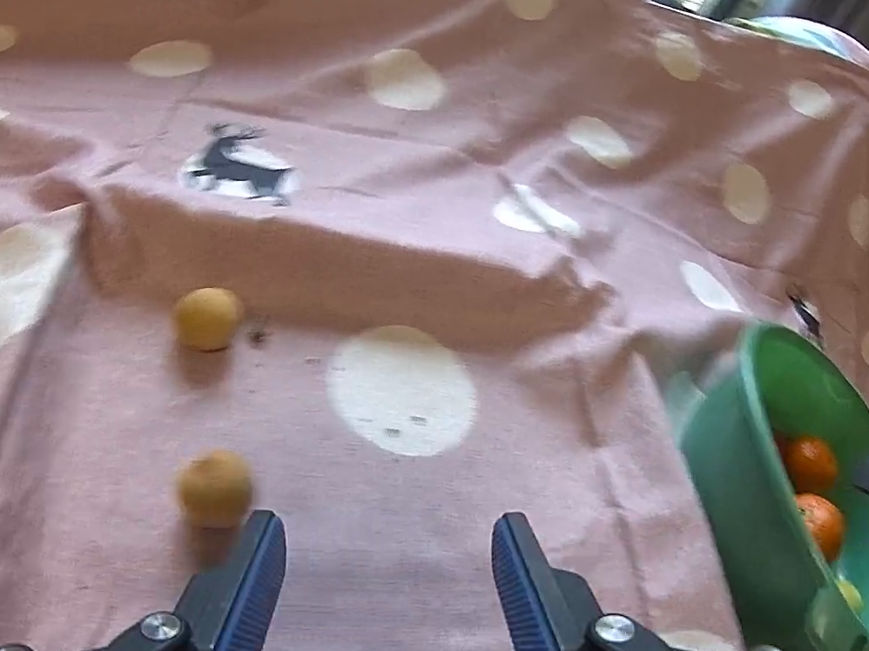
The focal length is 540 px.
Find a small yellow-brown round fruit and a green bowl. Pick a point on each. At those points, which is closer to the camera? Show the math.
Small yellow-brown round fruit: pixel (207, 315), depth ≈ 20.3 cm
Green bowl: pixel (783, 385), depth ≈ 28.2 cm
Compare the depths: 20.3 < 28.2
Closer to the camera: small yellow-brown round fruit
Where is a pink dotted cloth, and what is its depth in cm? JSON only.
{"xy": [497, 193], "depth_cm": 36.0}
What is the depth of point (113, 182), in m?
0.208
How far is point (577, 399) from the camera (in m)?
0.247
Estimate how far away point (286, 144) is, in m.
0.321
